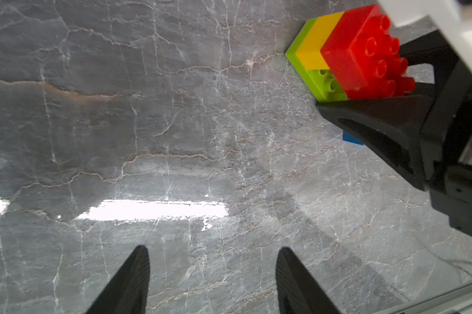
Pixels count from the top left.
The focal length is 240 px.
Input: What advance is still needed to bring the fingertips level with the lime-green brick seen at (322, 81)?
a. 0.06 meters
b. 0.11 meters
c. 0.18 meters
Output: b.
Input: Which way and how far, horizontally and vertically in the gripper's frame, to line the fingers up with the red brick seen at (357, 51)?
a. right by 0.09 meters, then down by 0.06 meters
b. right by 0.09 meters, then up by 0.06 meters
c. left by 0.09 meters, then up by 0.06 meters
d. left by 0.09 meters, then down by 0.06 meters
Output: b.
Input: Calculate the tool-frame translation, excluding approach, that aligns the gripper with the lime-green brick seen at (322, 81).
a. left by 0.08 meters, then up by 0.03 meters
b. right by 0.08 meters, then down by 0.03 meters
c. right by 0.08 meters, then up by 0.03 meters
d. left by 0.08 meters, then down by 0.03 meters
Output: c.
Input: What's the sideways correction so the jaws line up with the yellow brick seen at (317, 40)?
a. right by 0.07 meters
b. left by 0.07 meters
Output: a.
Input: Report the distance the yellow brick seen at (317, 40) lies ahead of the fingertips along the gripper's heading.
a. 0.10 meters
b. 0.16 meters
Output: a.
